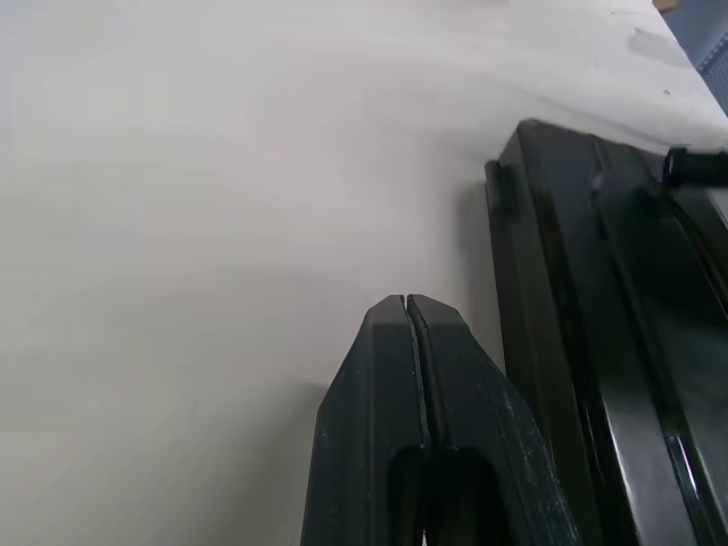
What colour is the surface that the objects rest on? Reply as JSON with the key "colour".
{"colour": "white"}
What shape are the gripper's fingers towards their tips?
They taper to a narrow, blunt point.
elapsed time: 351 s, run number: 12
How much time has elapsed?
351 seconds
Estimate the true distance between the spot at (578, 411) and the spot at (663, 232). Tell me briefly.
Approximately 7.9 cm.
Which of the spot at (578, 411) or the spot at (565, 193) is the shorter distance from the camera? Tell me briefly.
Should be the spot at (578, 411).
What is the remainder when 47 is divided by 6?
The remainder is 5.
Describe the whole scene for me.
A gripper with its fingers together reaches over a pale, mostly empty surface. A glossy, ridged object lies along the right side, and a small patch of blue shows in the top right corner.
